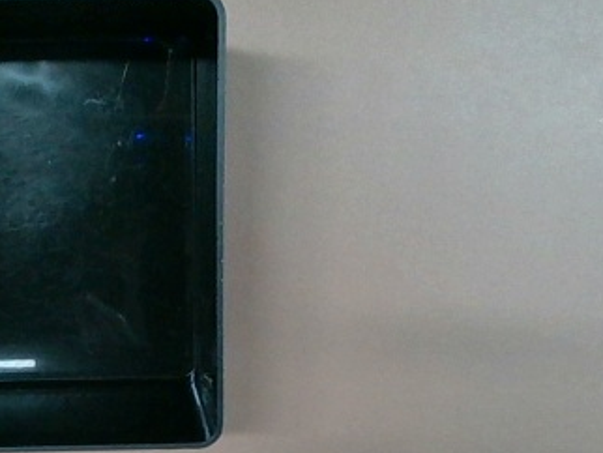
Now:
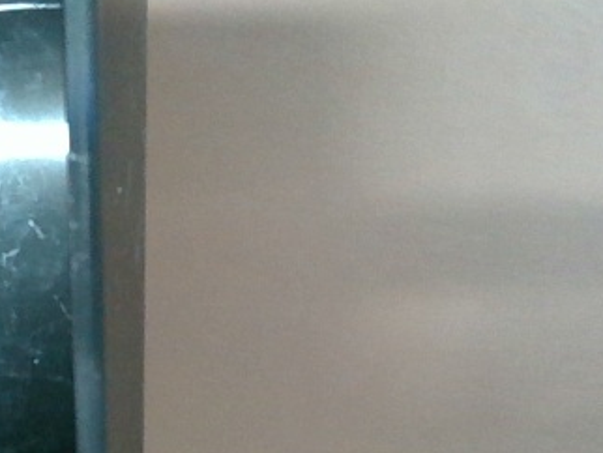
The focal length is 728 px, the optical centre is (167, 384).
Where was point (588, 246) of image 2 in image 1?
[307, 131]
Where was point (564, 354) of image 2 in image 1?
[292, 202]
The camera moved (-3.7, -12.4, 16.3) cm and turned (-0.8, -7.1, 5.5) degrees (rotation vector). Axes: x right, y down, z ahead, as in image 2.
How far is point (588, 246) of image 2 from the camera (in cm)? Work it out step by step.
In image 1: (307, 131)
Lens distortion: small
Corrected for the turn = (307, 131) rotated by (0.8, 7.1, -5.5) degrees = (377, 95)
Disparity in x = 377 - 588 = -211 px
Pixels from centre = 377 - 167 = 210 px
Depth = (focal length · move right - pixels from centre · move ahead) / disparity = (728 · (-3.7) - 210 · 16.3) / (-211) = (-2693.6 - 3423) / (-211) = -6116.6 / (-211) = 29.0 cm
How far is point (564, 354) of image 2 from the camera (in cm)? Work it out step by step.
In image 1: (292, 202)
Lens distortion: small
Corrected for the turn = (292, 202) rotated by (0.8, 7.1, -5.5) degrees = (369, 170)
Disparity in x = 369 - 564 = -195 px
Pixels from centre = 369 - 167 = 202 px
Depth = (focal length · move right - pixels from centre · move ahead) / disparity = (728 · (-3.7) - 202 · 16.3) / (-195) = (-2693.6 - 3292.6) / (-195) = -5986.2 / (-195) = 30.7 cm
